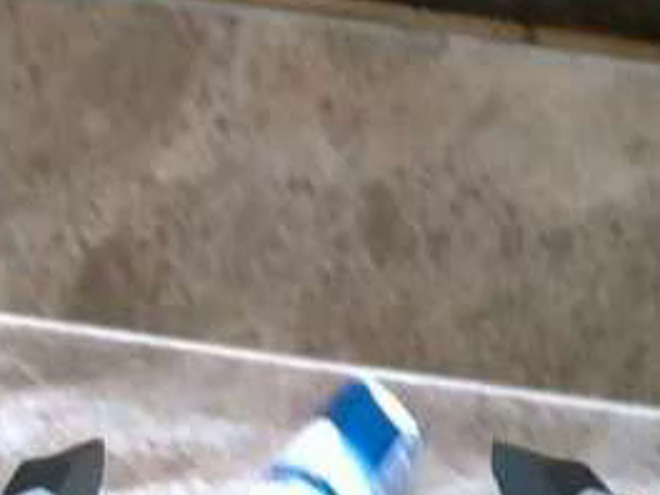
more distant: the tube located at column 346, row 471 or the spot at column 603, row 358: the spot at column 603, row 358
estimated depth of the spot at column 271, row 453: 332 millimetres
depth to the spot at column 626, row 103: 367 millimetres
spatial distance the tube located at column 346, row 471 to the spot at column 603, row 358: 181 millimetres
